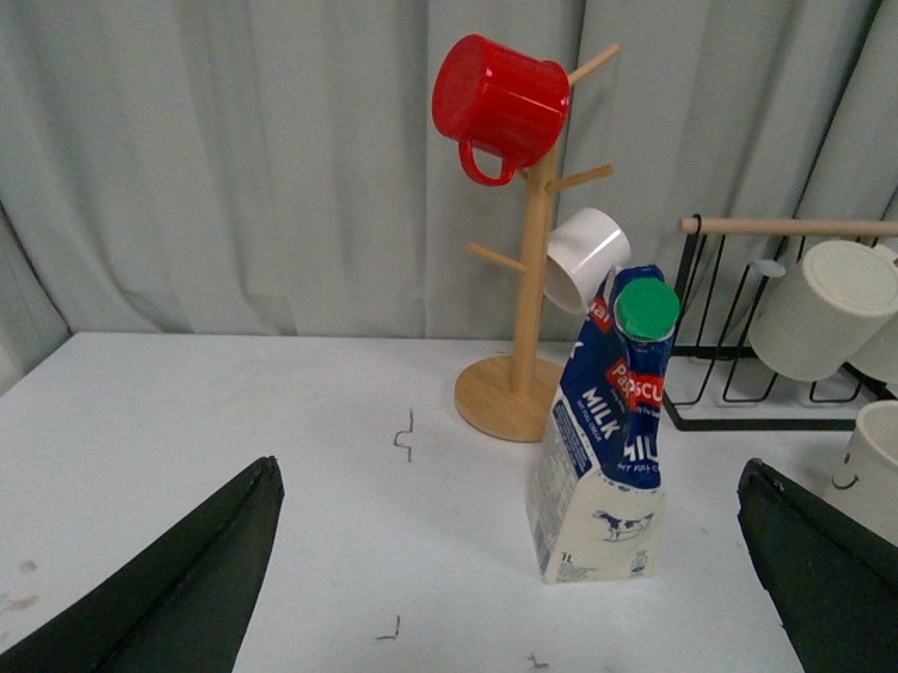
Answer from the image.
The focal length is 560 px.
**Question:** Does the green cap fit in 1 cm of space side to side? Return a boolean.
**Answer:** false

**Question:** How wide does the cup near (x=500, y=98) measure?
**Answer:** Measured across, the cup near (x=500, y=98) comes to 9.0 cm.

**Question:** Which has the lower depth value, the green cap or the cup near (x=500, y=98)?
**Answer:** Of the two, the green cap and the cup near (x=500, y=98), the one nearest the camera is the green cap.

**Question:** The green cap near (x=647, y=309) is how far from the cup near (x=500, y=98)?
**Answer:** The segment joining the cup near (x=500, y=98) and the green cap near (x=647, y=309) has a length of 17.3 cm.

